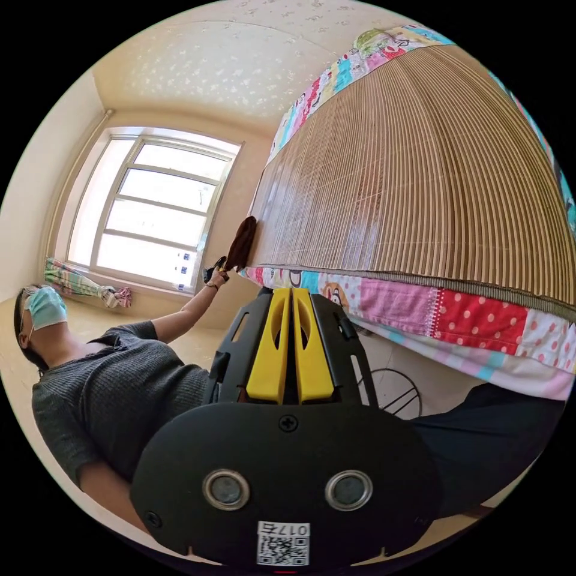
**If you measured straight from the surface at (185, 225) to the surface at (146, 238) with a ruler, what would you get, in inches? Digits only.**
16.9

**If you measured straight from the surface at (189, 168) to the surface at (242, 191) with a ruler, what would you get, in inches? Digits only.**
27.3

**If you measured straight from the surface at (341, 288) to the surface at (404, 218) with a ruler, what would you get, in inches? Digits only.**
5.5

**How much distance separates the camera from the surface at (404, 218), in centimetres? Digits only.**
16.7

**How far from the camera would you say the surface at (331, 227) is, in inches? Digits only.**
12.1

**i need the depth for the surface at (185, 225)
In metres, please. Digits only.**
1.385

